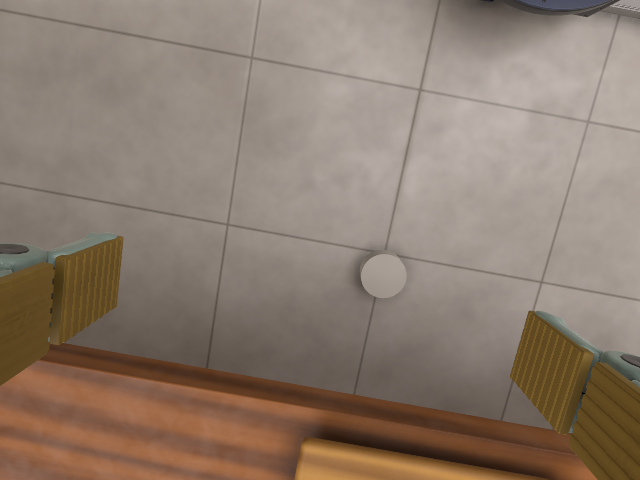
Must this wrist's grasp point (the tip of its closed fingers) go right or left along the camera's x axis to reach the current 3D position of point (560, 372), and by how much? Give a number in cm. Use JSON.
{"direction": "right", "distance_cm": 8.7}

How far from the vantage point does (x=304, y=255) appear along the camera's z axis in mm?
1275

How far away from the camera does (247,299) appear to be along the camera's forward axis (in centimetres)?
130.4

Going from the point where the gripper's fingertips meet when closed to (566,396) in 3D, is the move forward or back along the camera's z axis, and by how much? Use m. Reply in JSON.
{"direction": "back", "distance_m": 0.038}

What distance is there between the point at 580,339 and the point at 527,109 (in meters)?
1.181

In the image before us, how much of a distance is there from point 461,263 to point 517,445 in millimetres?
765

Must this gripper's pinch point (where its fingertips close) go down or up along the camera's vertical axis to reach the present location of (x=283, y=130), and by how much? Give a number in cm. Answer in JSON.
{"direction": "up", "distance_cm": 32.3}

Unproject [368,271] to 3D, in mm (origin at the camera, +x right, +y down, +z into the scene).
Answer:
(132, 86, 1224)

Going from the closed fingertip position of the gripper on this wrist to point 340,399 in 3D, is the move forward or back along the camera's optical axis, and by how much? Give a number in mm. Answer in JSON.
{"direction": "forward", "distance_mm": 374}

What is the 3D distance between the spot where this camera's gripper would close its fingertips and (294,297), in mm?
1113

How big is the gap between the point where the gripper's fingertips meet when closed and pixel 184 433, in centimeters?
44.2

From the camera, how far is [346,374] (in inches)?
52.89

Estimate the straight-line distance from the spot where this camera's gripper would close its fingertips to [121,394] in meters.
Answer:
0.448

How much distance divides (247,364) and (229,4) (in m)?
0.991

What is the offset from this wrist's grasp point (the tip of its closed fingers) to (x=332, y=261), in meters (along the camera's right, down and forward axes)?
(0.035, 0.031, 1.079)

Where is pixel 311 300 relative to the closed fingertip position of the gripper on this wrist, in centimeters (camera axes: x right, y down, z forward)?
(-2.5, 14.5, 110.3)

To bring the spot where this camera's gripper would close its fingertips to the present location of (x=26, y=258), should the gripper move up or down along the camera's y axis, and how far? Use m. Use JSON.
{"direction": "up", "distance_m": 0.024}

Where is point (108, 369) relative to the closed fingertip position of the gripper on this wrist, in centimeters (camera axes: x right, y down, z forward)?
(-25.5, 12.6, 34.5)

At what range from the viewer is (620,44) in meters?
1.154

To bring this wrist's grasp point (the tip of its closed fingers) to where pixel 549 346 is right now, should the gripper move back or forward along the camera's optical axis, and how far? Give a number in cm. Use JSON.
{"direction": "back", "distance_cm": 2.2}
